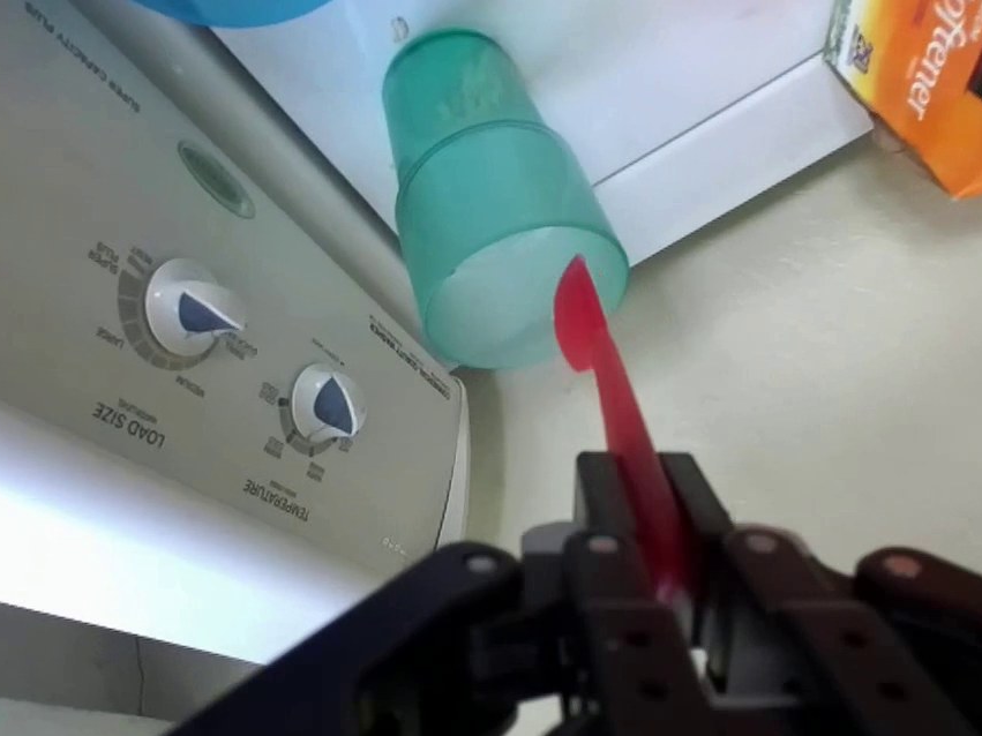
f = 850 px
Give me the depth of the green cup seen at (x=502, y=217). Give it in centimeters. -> Estimated at 31.4 cm.
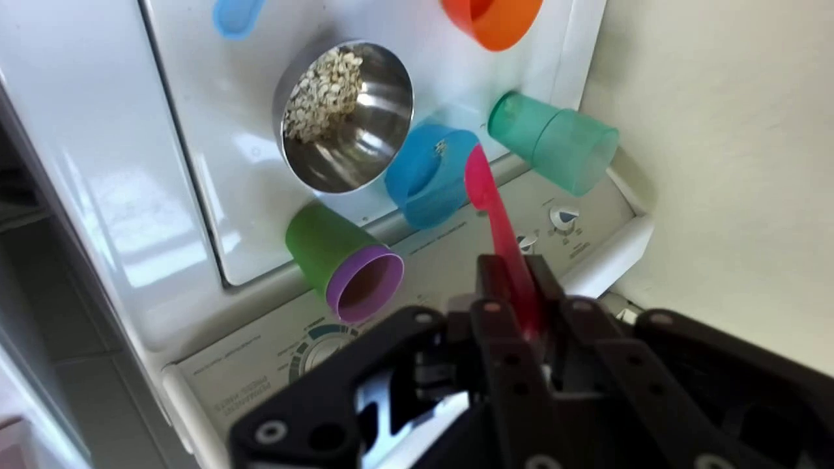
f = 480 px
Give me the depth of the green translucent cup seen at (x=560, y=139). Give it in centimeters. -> Estimated at 53.5 cm.
